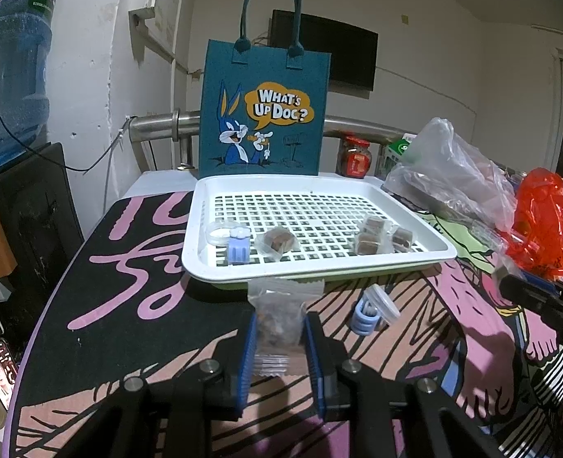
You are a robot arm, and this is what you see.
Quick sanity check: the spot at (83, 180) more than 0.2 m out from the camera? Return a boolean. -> True
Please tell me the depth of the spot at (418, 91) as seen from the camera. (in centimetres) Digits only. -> 163.9
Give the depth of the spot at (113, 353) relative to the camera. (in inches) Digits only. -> 5.6
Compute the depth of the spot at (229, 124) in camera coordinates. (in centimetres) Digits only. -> 46.8
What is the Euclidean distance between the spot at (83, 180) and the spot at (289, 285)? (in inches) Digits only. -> 19.6
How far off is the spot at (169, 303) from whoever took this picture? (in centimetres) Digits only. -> 19.9
